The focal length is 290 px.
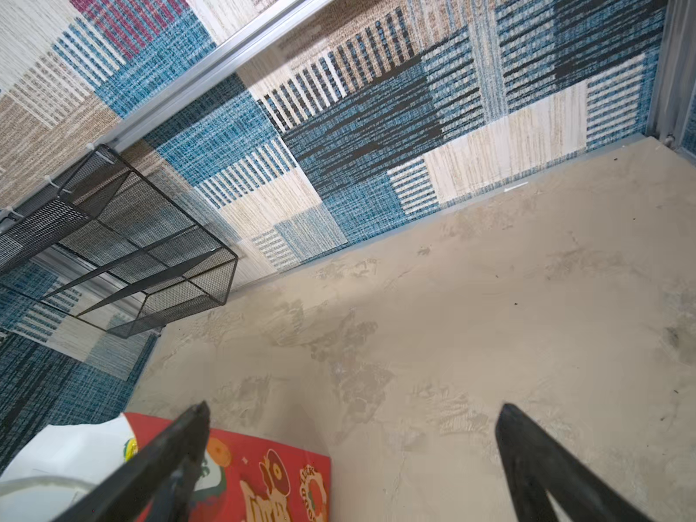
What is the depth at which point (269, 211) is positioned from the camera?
0.621 meters

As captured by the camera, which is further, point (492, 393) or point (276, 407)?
point (276, 407)

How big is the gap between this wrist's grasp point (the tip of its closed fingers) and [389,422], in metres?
0.324

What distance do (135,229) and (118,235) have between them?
0.044 metres

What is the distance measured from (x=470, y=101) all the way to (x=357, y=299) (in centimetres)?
35.9

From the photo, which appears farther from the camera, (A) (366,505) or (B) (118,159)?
(B) (118,159)

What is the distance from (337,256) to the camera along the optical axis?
636mm

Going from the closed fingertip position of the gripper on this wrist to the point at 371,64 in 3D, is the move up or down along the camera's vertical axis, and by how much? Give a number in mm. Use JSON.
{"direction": "up", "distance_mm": 324}

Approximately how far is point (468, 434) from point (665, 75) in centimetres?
54.4

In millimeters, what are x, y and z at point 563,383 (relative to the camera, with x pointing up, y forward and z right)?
(-125, 317, 234)

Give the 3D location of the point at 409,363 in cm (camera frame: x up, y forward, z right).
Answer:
(-13.5, 41.4, 8.7)

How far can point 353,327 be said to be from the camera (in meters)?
0.502

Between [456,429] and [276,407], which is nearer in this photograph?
[456,429]

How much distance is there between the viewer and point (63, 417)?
65.3 cm

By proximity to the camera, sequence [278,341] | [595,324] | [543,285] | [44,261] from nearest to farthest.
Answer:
1. [595,324]
2. [543,285]
3. [278,341]
4. [44,261]

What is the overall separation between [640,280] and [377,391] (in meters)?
0.344

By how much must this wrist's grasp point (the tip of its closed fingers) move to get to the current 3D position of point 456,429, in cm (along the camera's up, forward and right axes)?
(-13.2, 24.4, 12.5)

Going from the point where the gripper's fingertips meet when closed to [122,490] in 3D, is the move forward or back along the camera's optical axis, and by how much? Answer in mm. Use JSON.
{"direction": "back", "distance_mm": 32}

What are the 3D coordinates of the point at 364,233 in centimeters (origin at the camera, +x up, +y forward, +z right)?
(5.7, 64.7, 3.8)

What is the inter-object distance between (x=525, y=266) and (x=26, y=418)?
0.970 meters

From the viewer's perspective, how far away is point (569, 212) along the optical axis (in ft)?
1.423

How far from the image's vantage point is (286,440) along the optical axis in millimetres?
436

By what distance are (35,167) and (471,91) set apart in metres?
0.787

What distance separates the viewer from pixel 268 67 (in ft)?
1.440

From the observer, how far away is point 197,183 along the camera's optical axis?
0.581 metres

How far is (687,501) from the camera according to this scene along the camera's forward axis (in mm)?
234

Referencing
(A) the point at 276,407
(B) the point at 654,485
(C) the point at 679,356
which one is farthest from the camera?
(A) the point at 276,407
